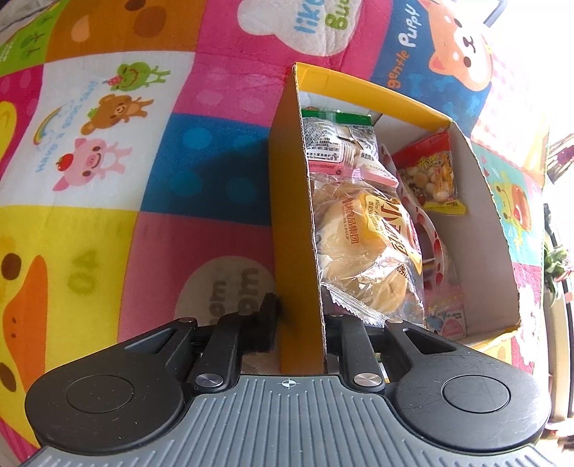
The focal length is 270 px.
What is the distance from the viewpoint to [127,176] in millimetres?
182

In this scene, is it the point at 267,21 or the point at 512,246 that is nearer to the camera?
the point at 267,21

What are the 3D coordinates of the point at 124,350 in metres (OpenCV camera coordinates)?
(-0.048, 0.033, 0.064)

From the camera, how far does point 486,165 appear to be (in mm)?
346

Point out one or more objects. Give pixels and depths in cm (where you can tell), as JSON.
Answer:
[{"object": "cartoon play mat", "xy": [125, 161], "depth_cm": 18.4}, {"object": "green-topped packet", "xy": [337, 140]}, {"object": "yellow cardboard box", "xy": [287, 215]}]

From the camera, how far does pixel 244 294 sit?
184mm

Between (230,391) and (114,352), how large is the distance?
0.038 m

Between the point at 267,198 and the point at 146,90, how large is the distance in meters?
0.169

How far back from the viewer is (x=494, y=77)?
0.840ft

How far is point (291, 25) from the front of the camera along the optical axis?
0.710 ft

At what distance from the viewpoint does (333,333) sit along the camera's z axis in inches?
3.94

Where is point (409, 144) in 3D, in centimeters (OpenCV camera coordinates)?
(12.6, -9.9, 25.4)

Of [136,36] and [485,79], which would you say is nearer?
[136,36]

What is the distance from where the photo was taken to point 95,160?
0.574 feet

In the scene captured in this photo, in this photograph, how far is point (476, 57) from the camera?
0.772ft

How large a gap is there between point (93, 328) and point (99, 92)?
225 millimetres

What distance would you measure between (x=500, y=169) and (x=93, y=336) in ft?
1.926

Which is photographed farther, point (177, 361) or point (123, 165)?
point (123, 165)
